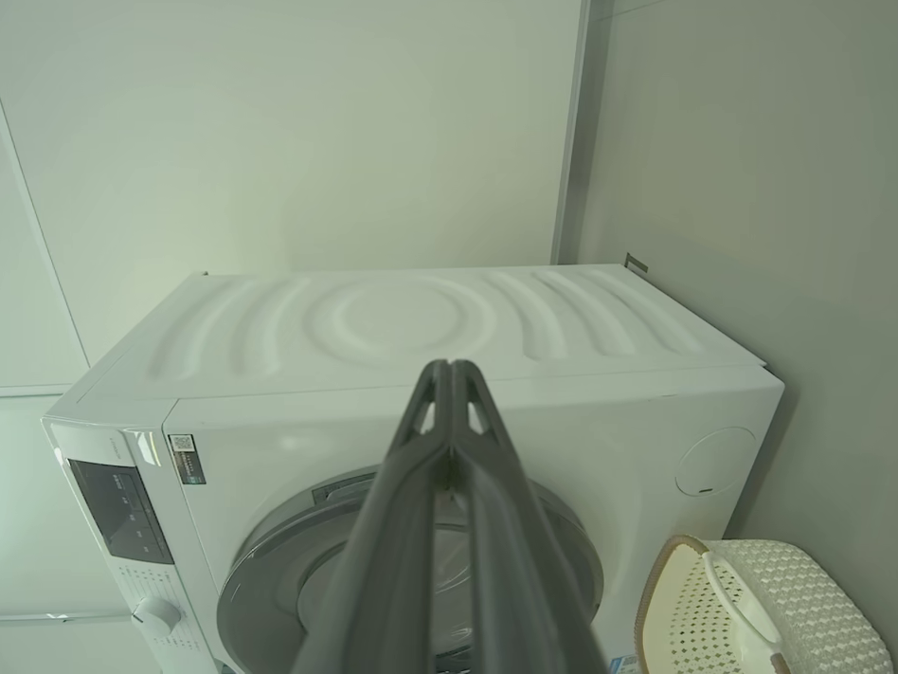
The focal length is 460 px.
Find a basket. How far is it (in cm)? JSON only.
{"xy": [744, 613], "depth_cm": 47.7}
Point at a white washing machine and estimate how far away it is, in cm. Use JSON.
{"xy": [222, 428], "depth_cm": 45.6}
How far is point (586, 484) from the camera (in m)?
0.585
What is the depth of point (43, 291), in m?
1.003
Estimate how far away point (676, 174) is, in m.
0.793
